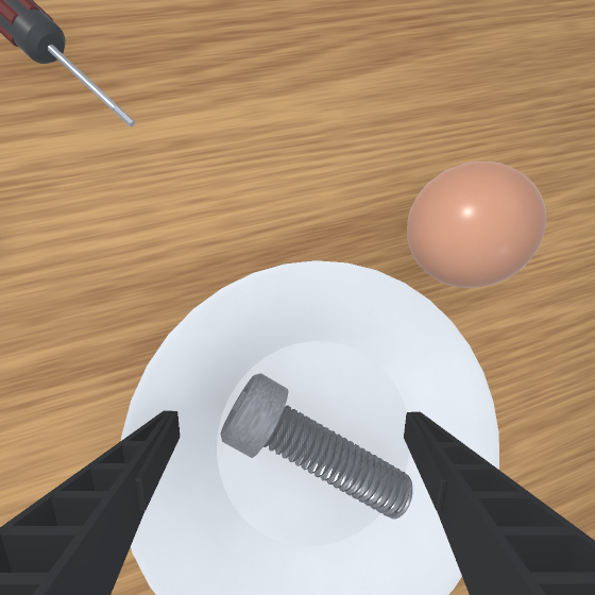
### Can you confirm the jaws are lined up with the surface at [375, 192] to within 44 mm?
No.

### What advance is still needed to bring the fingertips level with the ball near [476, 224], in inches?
Close to 0.7 in.

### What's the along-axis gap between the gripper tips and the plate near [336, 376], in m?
Estimated 0.030 m.

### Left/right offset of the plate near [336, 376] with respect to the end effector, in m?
0.021 m to the right, approximately.

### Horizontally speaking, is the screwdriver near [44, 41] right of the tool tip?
No.

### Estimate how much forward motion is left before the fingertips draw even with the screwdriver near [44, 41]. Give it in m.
Around 0.056 m to go.

